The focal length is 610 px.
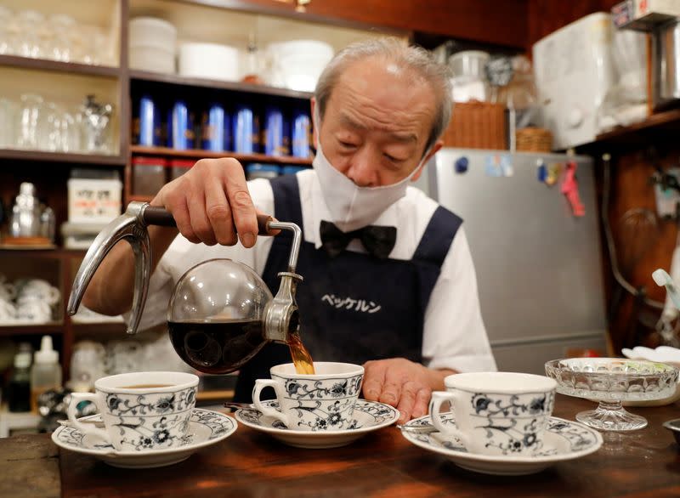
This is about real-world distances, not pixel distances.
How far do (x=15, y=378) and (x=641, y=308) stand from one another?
9.93 feet

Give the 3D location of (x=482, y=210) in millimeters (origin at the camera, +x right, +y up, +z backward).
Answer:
(705, 191, -3014)

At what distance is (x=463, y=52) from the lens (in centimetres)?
343

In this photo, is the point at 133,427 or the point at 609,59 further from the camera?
the point at 609,59

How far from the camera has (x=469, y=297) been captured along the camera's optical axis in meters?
1.68

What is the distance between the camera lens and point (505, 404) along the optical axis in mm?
662

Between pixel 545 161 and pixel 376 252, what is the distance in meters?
1.91

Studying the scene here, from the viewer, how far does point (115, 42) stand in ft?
9.25

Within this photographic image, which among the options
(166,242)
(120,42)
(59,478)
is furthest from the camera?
(120,42)

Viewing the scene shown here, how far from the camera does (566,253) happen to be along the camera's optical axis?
3225mm

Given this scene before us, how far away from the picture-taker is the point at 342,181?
57.7 inches

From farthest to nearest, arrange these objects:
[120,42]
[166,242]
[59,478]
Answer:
1. [120,42]
2. [166,242]
3. [59,478]

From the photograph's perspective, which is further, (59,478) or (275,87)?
(275,87)

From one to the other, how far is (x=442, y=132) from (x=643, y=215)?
206 centimetres

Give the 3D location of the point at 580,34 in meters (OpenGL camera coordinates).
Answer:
(1.27, 1.13, -3.22)

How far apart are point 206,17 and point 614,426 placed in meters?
2.75

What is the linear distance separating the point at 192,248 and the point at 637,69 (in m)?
2.46

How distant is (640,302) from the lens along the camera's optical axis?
10.4ft

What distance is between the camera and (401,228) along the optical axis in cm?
171

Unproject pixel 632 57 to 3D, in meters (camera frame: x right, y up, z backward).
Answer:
(1.42, 0.93, -2.96)

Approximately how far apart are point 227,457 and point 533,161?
2.78m

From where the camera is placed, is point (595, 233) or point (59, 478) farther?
point (595, 233)

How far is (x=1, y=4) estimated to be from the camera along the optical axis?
267 cm
